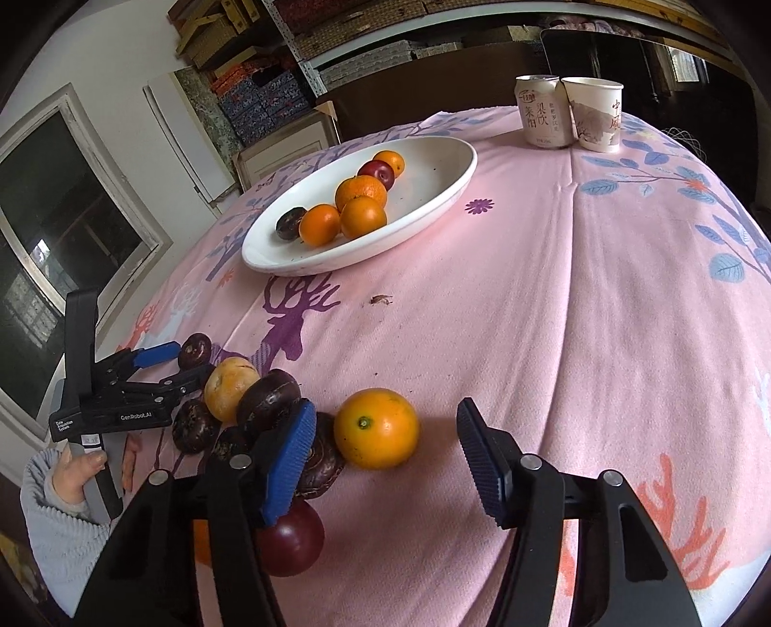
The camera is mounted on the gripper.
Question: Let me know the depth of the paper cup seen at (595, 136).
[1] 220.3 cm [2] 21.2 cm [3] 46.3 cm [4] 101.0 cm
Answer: [2]

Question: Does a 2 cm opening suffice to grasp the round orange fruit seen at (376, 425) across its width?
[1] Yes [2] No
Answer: [2]

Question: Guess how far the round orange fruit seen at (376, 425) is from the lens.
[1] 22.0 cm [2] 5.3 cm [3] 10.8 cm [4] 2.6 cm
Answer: [3]

